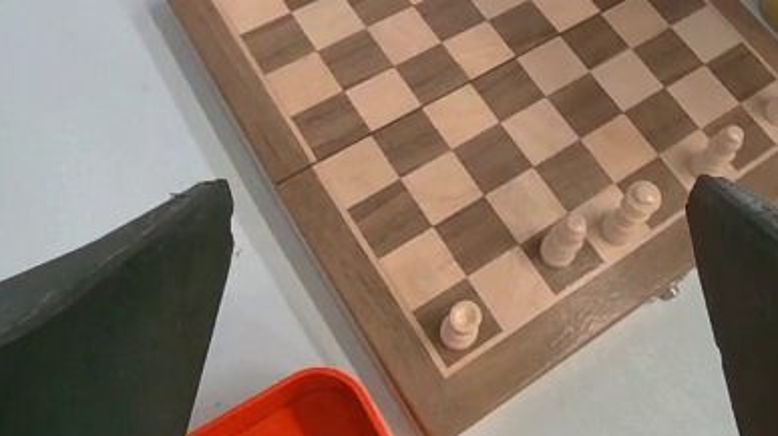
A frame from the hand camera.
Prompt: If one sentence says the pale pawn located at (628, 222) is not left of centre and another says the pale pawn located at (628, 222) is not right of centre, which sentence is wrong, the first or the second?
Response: the second

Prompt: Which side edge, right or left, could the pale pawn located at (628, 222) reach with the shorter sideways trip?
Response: right

